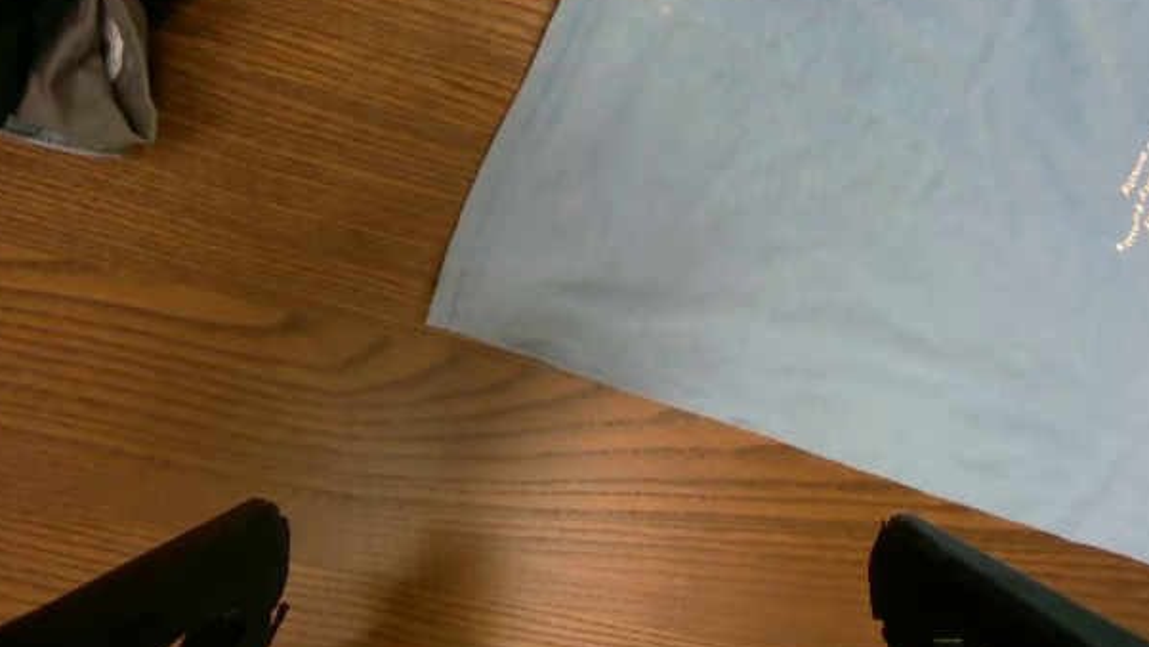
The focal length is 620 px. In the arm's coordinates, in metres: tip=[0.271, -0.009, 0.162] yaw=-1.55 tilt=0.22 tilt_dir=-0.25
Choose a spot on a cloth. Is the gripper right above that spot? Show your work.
Cloth: at (88, 113)
Where the gripper would land: (558, 296)
Gap right in the picture ~ -0.137 m
Gap up in the picture ~ 0.068 m
Picture right, in the arm's axes = (cos(yaw), sin(yaw)) = (cos(-1.55), sin(-1.55)) = (0.021, -1.000)
Picture up, in the arm's axes = (-sin(yaw), cos(yaw)) = (1.000, 0.021)
Move = gap right * picture right + gap up * picture up = -0.137 * (0.021, -1.000) + 0.068 * (1.000, 0.021) = (0.065, 0.138) m
Target = tip + move = (0.271, -0.009) + (0.065, 0.138) = (0.336, 0.129) m
Distance to move = sqrt(0.065**2 + 0.138**2) = 0.153 m
Lined up (within 0.02 m)? 0.153 >= 0.02, so no
